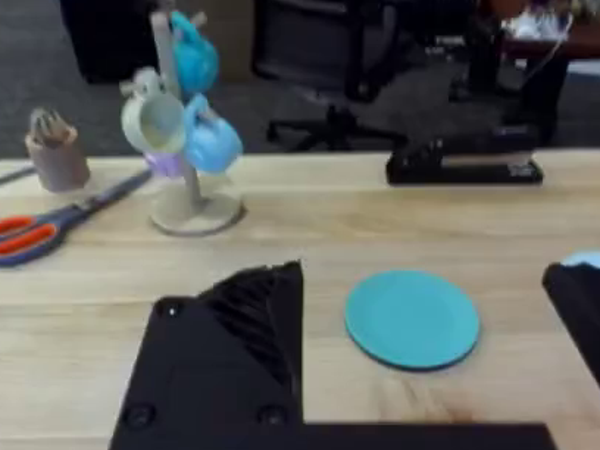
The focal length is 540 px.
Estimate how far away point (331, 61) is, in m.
1.967
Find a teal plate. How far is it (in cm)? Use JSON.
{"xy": [412, 318], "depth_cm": 46.7}
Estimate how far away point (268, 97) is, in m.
2.984
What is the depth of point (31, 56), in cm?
365.1
